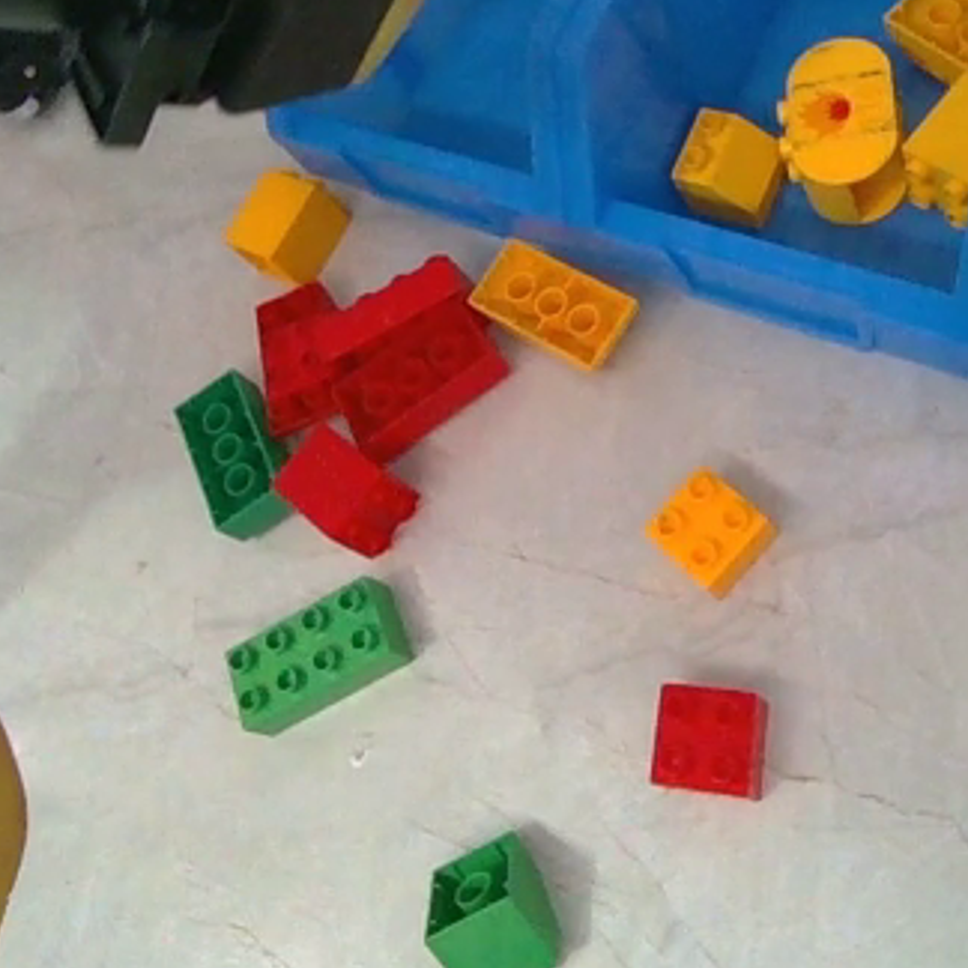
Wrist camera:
* **approach-axis distance from the jaw tips to the red lego at x=706, y=748 (centimeters):** 20.3
* **lateral correction for the red lego at x=706, y=748 (centimeters; use signs: + is left):** -3.8
